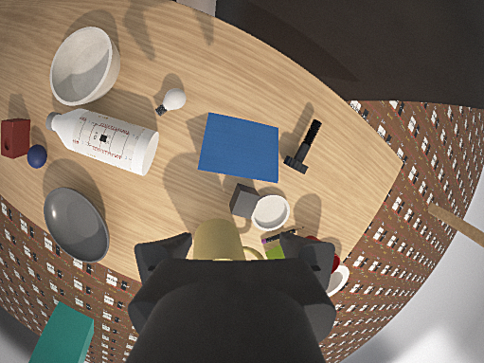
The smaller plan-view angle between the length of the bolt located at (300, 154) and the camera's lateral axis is 63 deg.
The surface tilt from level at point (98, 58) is 0 deg.
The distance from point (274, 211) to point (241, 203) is 0.079 m.
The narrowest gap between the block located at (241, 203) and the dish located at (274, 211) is 0.006 m.
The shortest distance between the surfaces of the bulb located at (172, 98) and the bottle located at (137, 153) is 0.022 m.
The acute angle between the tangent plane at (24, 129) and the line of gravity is 0 deg.
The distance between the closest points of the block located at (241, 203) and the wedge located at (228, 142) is 0.025 m.
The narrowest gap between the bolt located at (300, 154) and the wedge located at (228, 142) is 0.015 m.
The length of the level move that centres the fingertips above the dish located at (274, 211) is 0.101 m.
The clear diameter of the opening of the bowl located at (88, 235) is 0.145 m.
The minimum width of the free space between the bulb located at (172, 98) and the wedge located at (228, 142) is 0.038 m.
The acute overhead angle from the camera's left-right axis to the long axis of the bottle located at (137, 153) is 22 deg.
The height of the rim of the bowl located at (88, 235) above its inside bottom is 0.033 m.
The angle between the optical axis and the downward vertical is 21 deg.
